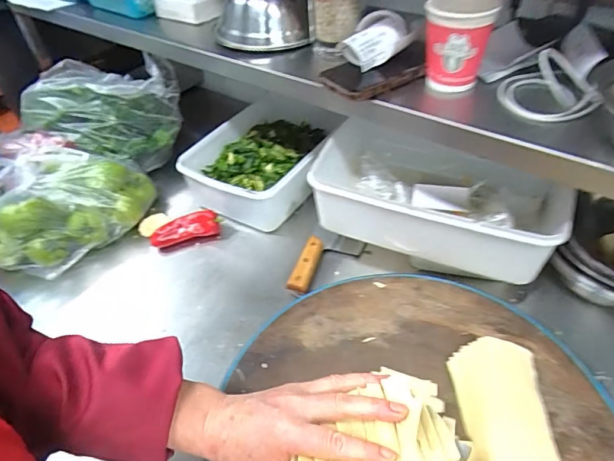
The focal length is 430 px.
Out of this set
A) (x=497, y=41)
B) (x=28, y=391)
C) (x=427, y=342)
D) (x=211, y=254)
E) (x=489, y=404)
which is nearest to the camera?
(x=28, y=391)

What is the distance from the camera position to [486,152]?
0.472 metres

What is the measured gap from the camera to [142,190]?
0.822 m

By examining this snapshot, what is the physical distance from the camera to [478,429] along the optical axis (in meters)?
0.424

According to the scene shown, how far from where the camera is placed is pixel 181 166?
0.786 m

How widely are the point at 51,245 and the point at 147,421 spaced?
0.506 meters

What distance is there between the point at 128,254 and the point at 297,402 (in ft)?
1.757

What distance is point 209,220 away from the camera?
75.2cm

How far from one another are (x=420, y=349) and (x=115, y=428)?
328 mm

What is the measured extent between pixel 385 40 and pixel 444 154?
207 mm

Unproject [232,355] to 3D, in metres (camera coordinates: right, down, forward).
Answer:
(-0.102, 0.170, 0.584)

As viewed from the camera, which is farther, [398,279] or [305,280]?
[305,280]

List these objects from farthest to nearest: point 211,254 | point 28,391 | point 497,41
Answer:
point 211,254 > point 497,41 > point 28,391

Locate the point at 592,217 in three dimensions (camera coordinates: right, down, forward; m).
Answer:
(0.403, -0.018, 0.603)

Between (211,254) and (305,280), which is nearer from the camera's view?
(305,280)

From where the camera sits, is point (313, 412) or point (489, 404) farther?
point (489, 404)

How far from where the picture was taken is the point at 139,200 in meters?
0.805

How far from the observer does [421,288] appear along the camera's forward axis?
56.1 cm

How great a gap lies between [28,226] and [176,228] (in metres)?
0.227

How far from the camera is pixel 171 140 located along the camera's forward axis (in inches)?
36.03

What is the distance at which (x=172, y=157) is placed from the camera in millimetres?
928

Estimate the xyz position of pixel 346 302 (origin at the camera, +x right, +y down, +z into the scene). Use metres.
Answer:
(0.051, 0.093, 0.555)

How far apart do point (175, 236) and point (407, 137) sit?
0.427 metres
